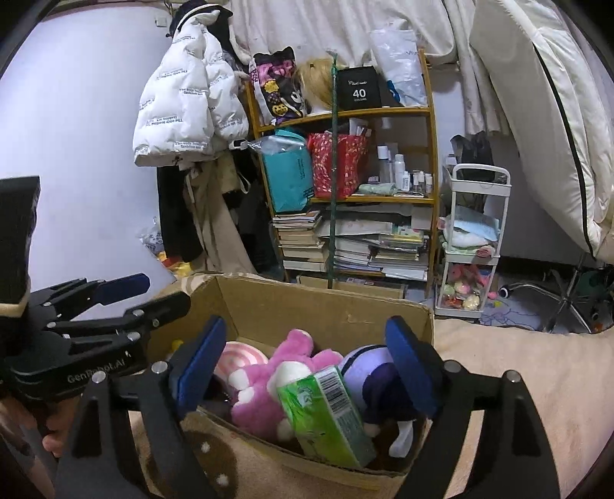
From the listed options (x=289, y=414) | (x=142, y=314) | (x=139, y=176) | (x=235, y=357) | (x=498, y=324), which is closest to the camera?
(x=142, y=314)

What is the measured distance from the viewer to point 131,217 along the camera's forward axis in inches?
36.86

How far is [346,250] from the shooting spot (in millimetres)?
988

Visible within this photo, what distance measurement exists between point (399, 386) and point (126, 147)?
1.347 m

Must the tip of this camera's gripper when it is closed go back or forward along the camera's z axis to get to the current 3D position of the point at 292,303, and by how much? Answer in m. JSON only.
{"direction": "forward", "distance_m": 0.113}

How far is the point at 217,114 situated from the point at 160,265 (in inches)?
33.31

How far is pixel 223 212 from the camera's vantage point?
100.3 cm

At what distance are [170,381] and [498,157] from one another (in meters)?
1.186

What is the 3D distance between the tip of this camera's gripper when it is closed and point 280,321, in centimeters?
14.2

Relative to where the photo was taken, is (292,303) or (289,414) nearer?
(289,414)

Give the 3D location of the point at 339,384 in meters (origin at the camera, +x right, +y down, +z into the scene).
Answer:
(0.020, 0.081, 0.131)

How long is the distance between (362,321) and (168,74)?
38.17 inches

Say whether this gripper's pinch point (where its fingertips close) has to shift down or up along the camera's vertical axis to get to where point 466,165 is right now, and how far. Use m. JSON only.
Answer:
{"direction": "up", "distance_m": 0.282}

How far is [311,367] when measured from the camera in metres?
0.190

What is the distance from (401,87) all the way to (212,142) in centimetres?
70.9

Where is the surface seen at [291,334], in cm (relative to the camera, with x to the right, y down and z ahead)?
(-1.5, 7.9, 22.5)

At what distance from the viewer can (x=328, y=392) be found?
0.406 feet

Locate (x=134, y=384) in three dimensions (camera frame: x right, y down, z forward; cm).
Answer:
(-6.1, 4.6, 5.8)

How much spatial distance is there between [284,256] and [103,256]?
92.5 centimetres

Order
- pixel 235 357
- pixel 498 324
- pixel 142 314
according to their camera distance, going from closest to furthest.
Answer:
pixel 142 314 → pixel 235 357 → pixel 498 324

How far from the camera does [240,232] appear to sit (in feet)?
3.630

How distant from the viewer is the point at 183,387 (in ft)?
0.211

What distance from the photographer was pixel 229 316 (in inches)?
11.76

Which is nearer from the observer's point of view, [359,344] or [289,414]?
[289,414]

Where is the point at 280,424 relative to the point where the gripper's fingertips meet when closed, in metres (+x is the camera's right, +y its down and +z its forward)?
(-0.021, 0.095, 0.020)

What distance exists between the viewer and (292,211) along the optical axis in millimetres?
979

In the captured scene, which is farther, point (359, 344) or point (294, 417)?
point (359, 344)
